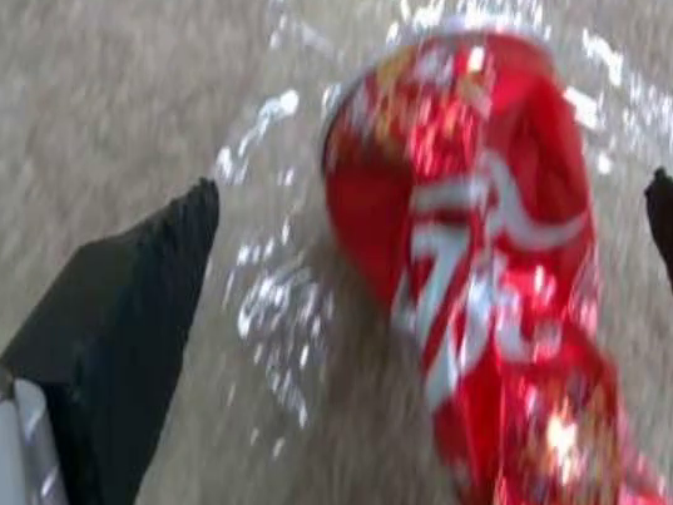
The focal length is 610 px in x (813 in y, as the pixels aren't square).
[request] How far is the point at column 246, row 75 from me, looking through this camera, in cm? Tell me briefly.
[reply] Maybe 17.3cm.
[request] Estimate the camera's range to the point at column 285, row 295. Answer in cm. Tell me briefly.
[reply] Looks like 16.7cm.
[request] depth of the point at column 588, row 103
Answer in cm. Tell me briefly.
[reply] 19.3cm.
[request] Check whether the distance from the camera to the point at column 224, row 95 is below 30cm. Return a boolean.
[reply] true
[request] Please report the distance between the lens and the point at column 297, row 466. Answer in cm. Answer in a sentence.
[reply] The point at column 297, row 466 sits about 16.1cm away.
